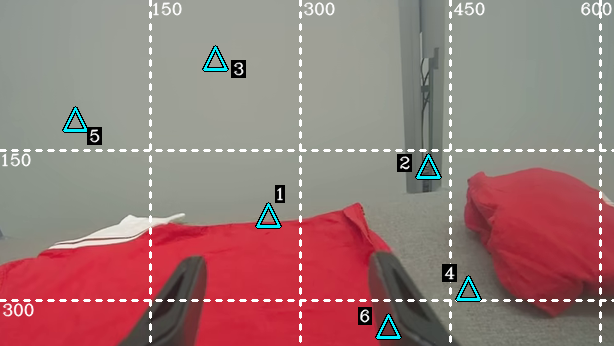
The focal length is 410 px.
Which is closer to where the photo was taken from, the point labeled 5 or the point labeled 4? the point labeled 4
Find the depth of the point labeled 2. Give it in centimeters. ~81.6 cm
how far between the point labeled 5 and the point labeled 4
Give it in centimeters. ~80.0 cm
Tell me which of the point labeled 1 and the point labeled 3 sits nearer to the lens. the point labeled 1
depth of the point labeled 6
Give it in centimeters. ~8.7 cm
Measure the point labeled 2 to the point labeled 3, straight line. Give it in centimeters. ~45.1 cm
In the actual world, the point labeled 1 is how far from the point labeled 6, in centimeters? ~42.6 cm
